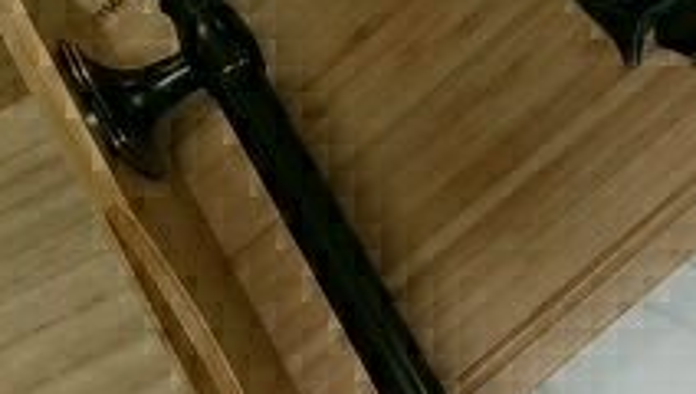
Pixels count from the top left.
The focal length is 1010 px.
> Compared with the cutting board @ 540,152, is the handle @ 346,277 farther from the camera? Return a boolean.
false
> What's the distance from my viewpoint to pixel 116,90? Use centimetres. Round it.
39 cm or so.
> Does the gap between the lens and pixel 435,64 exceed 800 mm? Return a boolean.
false
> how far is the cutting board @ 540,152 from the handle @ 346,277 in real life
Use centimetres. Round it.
About 11 cm, straight-line.
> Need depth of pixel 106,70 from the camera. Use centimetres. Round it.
40 cm or so.
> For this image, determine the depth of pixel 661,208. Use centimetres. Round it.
That's 42 cm.
